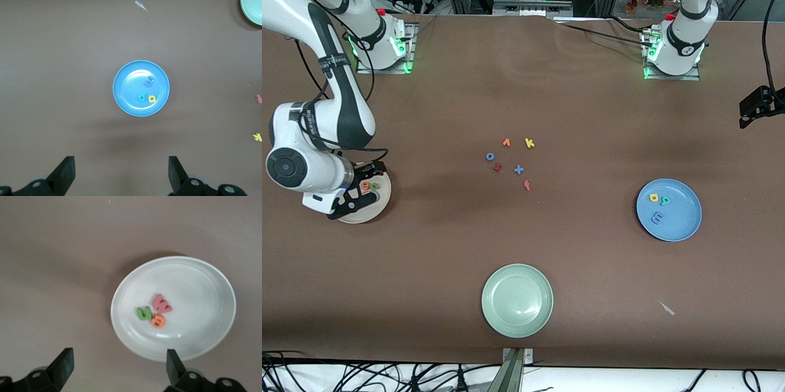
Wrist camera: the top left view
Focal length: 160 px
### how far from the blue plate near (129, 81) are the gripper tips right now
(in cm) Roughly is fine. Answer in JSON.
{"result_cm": 42}

